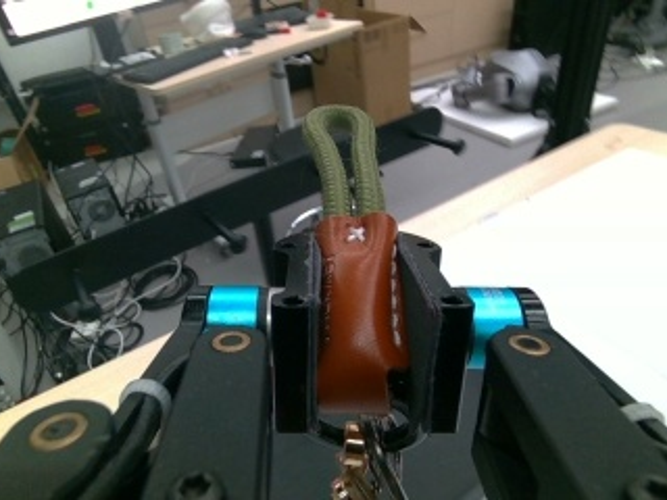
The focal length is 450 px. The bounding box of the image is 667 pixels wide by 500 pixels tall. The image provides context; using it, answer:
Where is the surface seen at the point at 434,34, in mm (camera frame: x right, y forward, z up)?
(647, 2939, 1393)

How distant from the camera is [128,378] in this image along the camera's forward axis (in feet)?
1.31

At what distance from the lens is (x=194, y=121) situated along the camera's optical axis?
1.77 meters

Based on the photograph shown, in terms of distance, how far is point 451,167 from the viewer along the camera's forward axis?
216.1 centimetres

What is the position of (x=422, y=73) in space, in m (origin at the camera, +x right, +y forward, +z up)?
(0.587, 3.047, 1.178)

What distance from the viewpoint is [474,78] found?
8.468ft

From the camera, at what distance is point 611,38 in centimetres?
320.5

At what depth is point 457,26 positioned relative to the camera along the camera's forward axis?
300.2 centimetres

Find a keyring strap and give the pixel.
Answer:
(353, 303)

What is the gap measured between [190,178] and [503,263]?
81.45 inches

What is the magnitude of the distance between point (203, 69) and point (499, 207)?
3.431ft

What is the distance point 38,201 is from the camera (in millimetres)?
1334

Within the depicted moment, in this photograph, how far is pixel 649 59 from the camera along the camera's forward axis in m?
3.03

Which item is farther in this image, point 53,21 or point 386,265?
point 53,21

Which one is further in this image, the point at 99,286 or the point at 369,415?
the point at 99,286

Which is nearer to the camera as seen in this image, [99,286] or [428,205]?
[99,286]

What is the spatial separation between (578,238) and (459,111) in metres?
2.31

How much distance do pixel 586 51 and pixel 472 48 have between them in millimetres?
2076
